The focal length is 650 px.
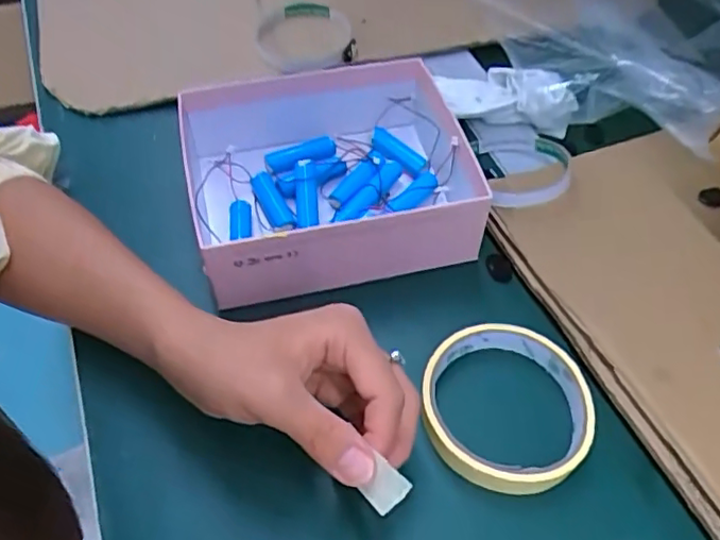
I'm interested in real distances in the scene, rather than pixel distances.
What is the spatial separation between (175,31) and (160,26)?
20mm

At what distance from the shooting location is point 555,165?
43.7cm

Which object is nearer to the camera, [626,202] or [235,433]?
[235,433]

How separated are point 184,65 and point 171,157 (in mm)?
172

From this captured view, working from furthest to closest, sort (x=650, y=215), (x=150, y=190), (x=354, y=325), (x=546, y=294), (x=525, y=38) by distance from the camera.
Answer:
(x=525, y=38), (x=150, y=190), (x=650, y=215), (x=546, y=294), (x=354, y=325)

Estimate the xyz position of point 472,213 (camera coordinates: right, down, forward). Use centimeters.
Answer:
(6.4, -3.2, 37.1)

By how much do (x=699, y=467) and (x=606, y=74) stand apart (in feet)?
0.89

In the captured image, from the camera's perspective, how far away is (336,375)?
0.31 metres

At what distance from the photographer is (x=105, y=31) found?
25.47 inches

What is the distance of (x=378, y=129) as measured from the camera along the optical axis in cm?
46.4

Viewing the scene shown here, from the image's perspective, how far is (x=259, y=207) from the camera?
439 millimetres

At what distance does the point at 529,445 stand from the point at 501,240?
0.12m

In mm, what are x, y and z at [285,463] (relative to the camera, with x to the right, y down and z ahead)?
(-38, 98, 327)

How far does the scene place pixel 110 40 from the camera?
64.8 centimetres

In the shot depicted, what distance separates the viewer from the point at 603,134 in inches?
19.27

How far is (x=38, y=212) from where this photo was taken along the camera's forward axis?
364 mm

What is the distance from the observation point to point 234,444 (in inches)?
13.15

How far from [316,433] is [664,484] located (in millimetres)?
182

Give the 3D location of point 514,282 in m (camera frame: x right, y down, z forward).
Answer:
(0.096, 0.008, 0.404)

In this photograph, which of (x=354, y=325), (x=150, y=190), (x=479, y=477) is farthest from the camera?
(x=150, y=190)

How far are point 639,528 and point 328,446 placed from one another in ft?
0.53

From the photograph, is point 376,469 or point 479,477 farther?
point 479,477

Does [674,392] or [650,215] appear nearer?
[674,392]
